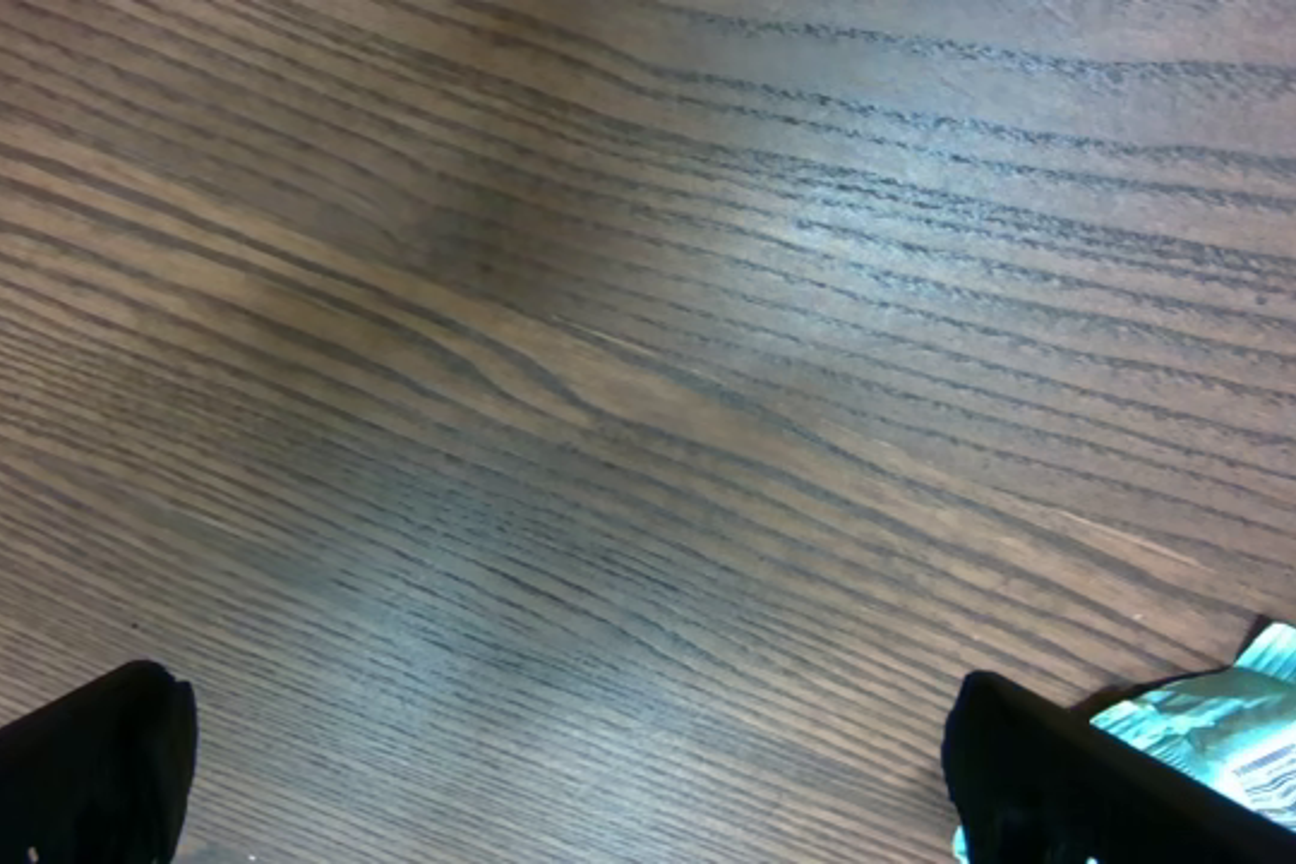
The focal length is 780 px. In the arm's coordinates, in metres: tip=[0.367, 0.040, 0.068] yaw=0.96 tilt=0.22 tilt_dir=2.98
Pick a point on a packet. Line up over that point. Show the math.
Packet: pixel (1237, 718)
Going straight down, the gripper lands at: (586, 500)
Gap right in the image ~ 0.140 m
Gap up in the image ~ -0.043 m
Image right, in the arm's axes = (cos(yaw), sin(yaw)) = (cos(0.96), sin(0.96)) = (0.574, 0.819)
Image up, in the arm's axes = (-sin(yaw), cos(yaw)) = (-0.819, 0.574)
Move = gap right * image right + gap up * image up = 0.140 * (0.574, 0.819) + (-0.043) * (-0.819, 0.574) = (0.116, 0.090) m
Target = tip + move = (0.367, 0.040) + (0.116, 0.090) = (0.483, 0.130) m
Distance to move = sqrt(0.116**2 + 0.090**2) = 0.147 m
Lined up to begin with (within 0.02 m)? 0.147 >= 0.02, so no
